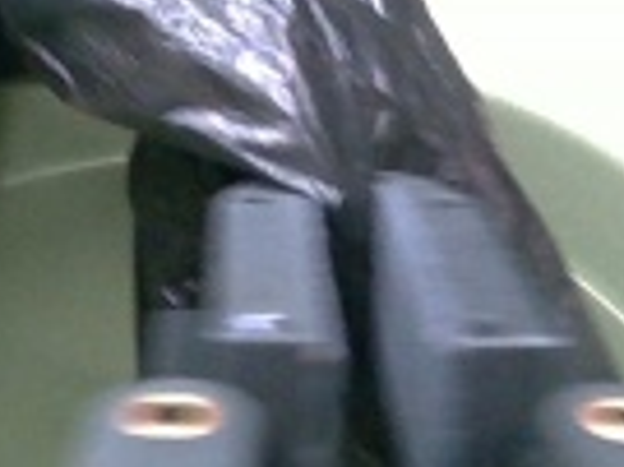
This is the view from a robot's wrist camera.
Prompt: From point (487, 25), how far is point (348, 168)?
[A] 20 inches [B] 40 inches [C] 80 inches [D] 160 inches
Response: [A] 20 inches

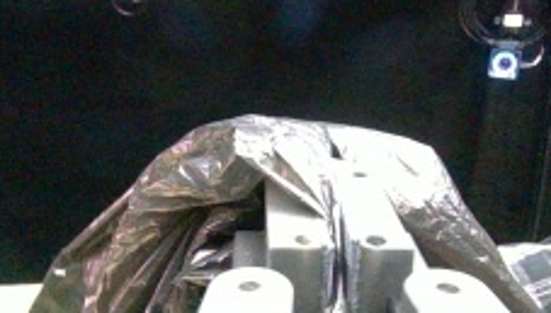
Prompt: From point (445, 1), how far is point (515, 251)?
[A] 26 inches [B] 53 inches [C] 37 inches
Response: [C] 37 inches

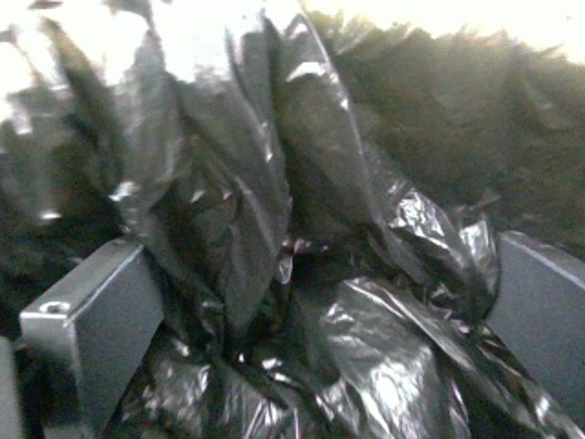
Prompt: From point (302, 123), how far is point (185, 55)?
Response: 1 inch.

